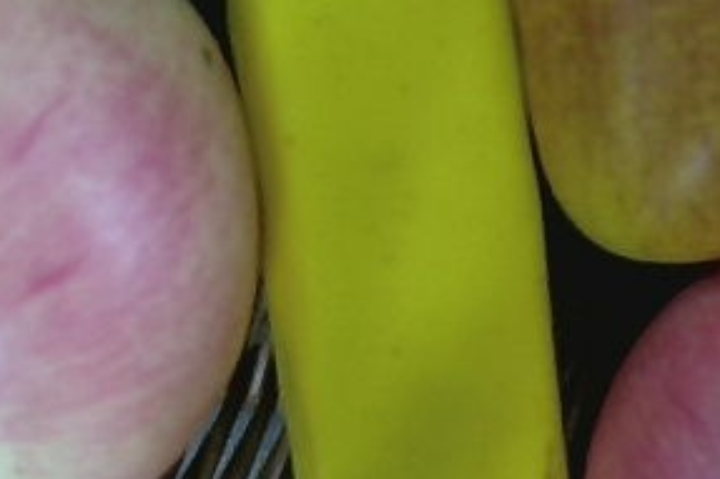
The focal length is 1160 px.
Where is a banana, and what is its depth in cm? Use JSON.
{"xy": [370, 13], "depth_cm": 12.6}
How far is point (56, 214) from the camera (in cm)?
11.7
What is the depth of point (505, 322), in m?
0.142
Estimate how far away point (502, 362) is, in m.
0.143
